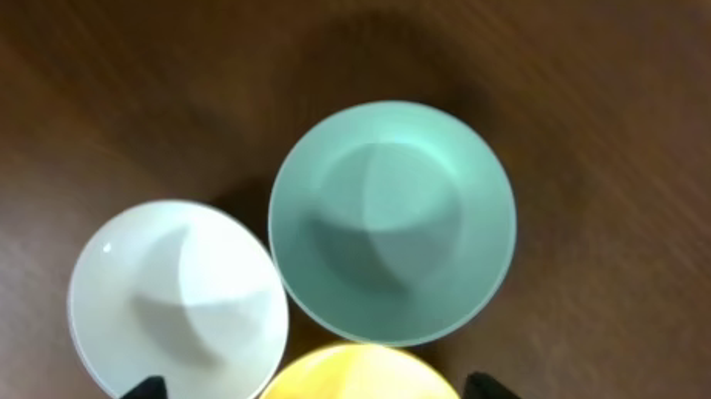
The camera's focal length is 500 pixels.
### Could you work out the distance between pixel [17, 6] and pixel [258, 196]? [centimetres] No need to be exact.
Looks like 19 cm.

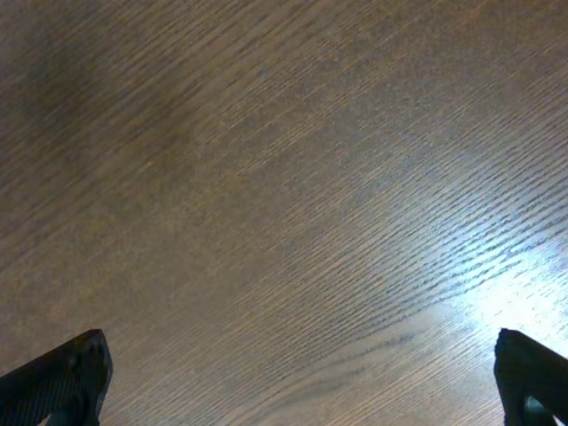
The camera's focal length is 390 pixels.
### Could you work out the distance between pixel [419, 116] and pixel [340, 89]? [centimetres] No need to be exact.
Looks like 4 cm.

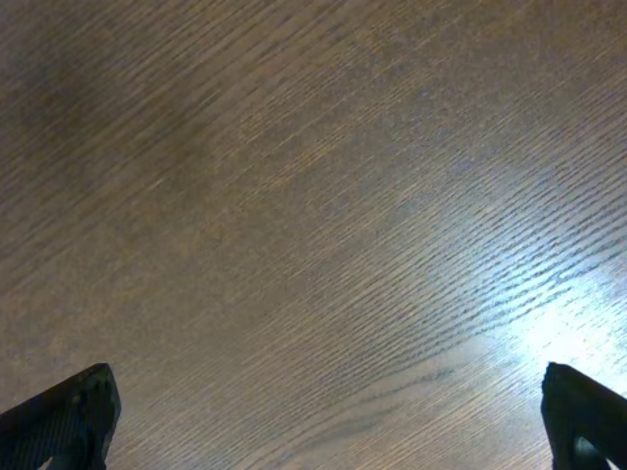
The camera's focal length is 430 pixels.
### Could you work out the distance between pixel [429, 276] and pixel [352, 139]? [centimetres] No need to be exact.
Looks like 8 cm.

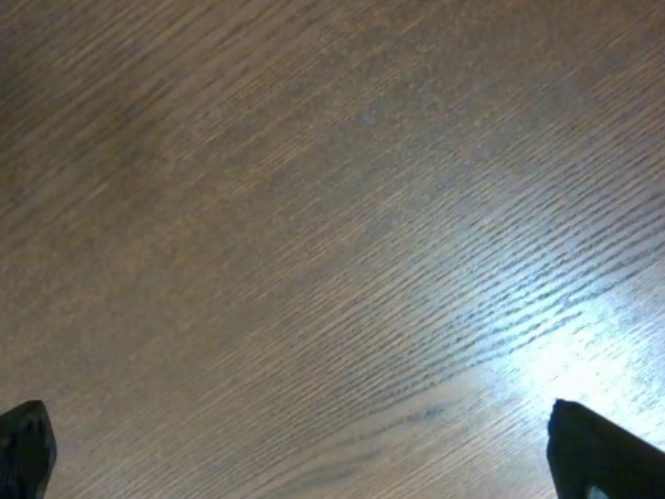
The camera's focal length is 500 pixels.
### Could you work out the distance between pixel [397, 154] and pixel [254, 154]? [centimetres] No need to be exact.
Looks like 6 cm.

